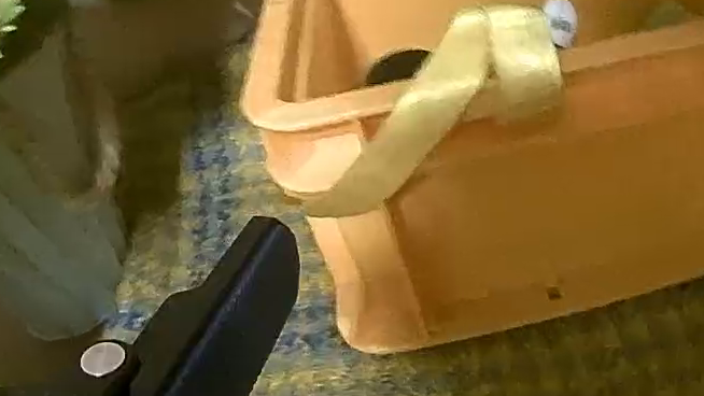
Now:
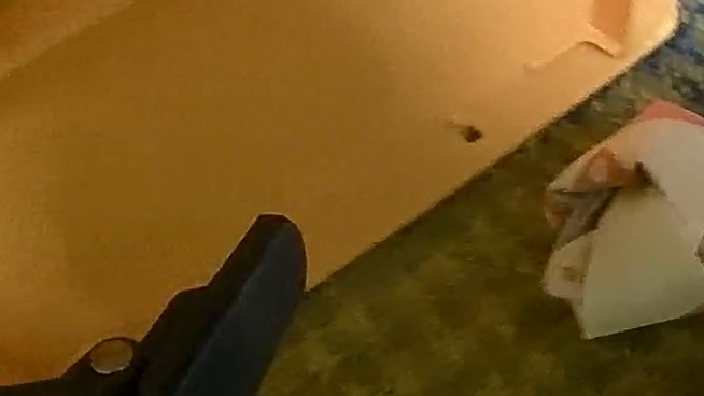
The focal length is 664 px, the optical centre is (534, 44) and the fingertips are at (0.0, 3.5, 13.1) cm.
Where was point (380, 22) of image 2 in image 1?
[703, 165]
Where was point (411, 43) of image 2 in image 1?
out of view
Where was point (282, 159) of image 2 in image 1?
[630, 223]
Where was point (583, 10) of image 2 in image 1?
out of view
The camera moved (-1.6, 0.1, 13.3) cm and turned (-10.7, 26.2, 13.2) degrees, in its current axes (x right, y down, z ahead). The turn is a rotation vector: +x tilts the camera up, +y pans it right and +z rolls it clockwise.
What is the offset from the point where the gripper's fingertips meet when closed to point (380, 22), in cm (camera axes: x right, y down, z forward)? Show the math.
Same point in image 1: (703, 165)
Lens distortion: too large to triangulate
Depth ≈ 15.1 cm
Right of the camera = (x - centre x) · depth / focal length = (380 - 534) · 15.1 / 664 = -3.5 cm
Down from the camera = (y - centre y) · depth / focal length = (22 - 44) · 15.1 / 664 = -0.5 cm
Offset = (right, down, depth) - fingertips = (-3.5, -0.5, 15.1) - (0.0, 3.5, 13.1) = (-3.5, -4.0, 2.0) cm
Between the fingers? no
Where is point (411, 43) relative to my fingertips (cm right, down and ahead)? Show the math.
Same point in image 1: out of view, so can't triangulate
Depth ≈ 16.5 cm
Right of the camera = (x - centre x) · depth / focal length = (411 - 534) · 16.5 / 664 = -3.1 cm
Down from the camera = (y - centre y) · depth / focal length = (43 - 44) · 16.5 / 664 = 0.0 cm
Offset = (right, down, depth) - fingertips = (-3.1, 0.0, 16.5) - (0.0, 3.5, 13.1) = (-3.1, -3.5, 3.4) cm
Between the fingers? no
